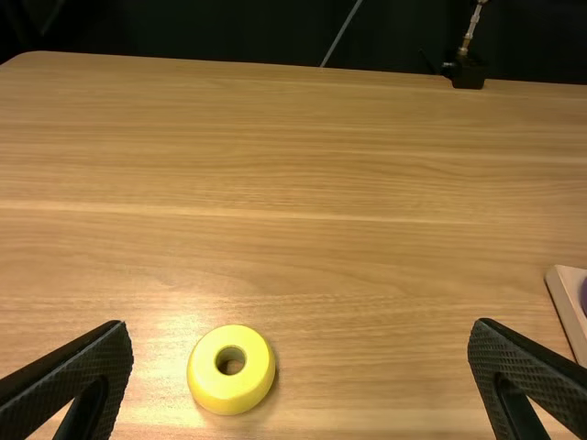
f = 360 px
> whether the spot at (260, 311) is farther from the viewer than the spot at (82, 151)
no
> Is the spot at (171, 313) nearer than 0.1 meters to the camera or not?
no
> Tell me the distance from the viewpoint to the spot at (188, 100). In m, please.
0.458 meters
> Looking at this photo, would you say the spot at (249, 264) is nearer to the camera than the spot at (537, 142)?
yes
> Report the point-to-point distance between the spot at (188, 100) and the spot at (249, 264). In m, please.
0.285 meters
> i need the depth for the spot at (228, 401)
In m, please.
0.179 meters
